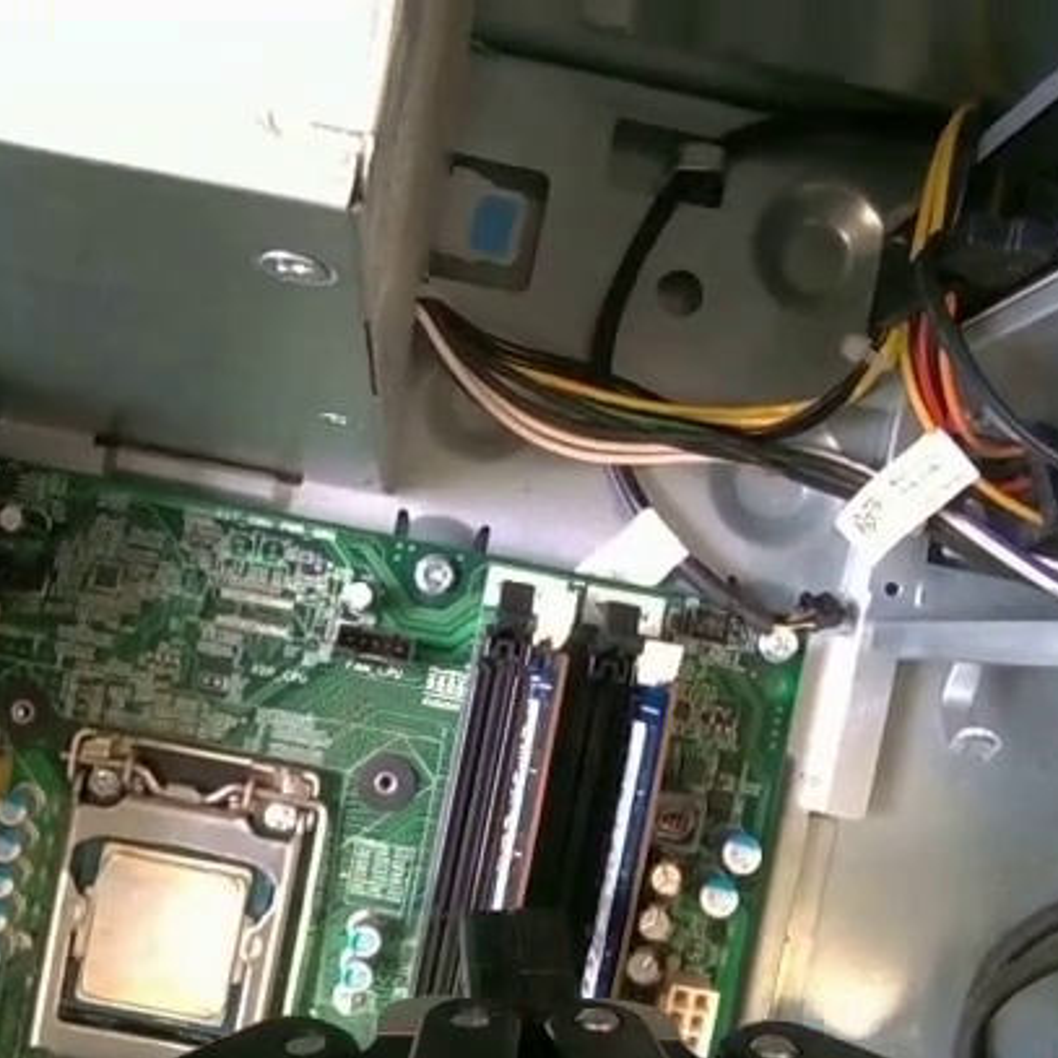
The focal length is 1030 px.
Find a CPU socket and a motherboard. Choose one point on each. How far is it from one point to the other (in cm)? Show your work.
CPU socket: at (196, 846), depth ~ 20.4 cm
Motherboard: at (22, 778), depth ~ 20.6 cm
Offset in the image plane ~ 3.8 cm
Depth offset = 20.6 - 20.4 = 0.2 cm
Distance = sqrt(offset in the image plane**2 + depth offset**2) = sqrt(3.8**2 + 0.2**2) = 3.8 cm
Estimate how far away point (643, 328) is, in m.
0.219
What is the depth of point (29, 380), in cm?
16.2
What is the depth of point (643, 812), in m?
0.186
